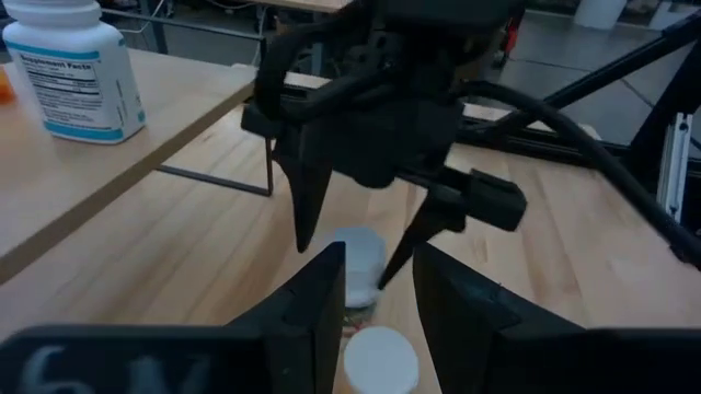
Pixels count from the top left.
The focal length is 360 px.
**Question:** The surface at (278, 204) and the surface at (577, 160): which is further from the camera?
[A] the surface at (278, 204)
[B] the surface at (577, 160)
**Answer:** B

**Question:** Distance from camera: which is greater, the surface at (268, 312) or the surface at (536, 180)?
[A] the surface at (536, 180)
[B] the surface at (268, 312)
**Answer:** A

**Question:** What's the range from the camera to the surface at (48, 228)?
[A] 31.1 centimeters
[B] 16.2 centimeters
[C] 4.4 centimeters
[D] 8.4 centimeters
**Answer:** B

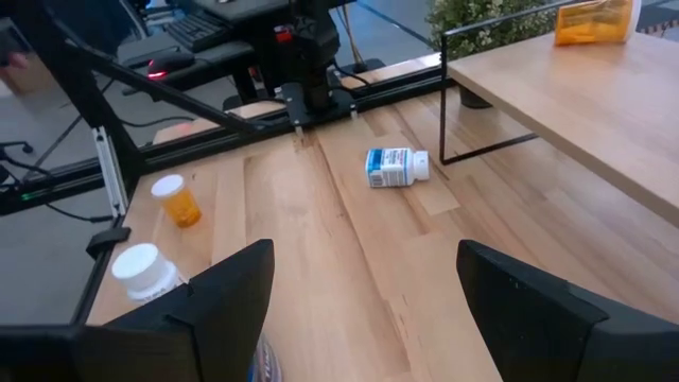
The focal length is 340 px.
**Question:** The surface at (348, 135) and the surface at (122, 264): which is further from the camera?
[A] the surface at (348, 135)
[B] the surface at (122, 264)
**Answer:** A

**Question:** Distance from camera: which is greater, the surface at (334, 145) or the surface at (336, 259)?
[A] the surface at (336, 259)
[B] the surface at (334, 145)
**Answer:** B

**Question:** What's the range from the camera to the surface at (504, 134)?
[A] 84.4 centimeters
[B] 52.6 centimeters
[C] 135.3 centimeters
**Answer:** B

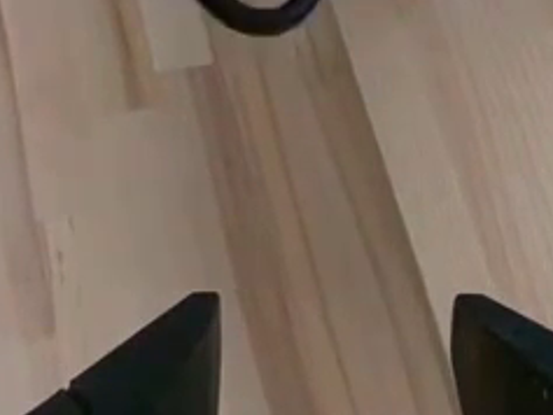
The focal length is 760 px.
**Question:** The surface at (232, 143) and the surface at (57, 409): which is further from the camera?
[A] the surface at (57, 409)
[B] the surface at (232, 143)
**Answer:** B

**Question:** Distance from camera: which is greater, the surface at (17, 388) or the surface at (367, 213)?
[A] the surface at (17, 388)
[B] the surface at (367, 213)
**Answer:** B

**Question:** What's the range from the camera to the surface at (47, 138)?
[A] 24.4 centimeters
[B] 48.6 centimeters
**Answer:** B

